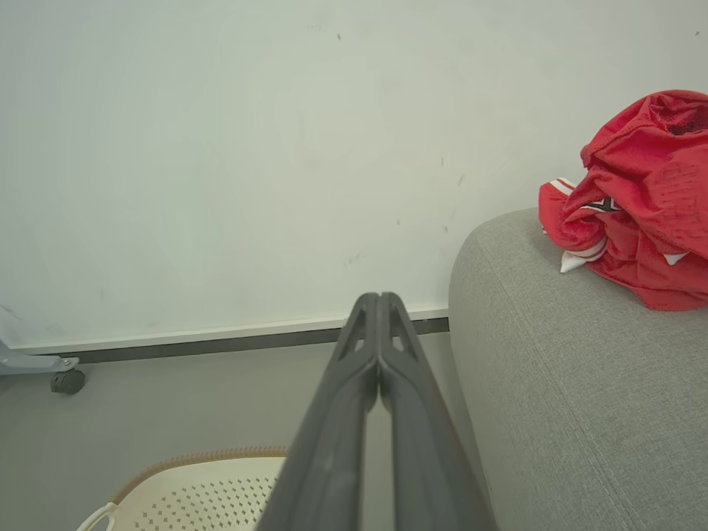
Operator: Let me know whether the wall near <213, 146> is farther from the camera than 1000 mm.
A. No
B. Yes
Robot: A
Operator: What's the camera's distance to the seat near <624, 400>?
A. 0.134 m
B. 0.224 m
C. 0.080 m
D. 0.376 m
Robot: B
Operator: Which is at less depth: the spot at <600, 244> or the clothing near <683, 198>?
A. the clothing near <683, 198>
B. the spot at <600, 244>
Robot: A
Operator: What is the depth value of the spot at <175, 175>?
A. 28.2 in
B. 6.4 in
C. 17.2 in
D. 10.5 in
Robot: A
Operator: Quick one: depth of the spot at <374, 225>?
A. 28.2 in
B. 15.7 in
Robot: A
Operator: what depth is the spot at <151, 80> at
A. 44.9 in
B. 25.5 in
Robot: B
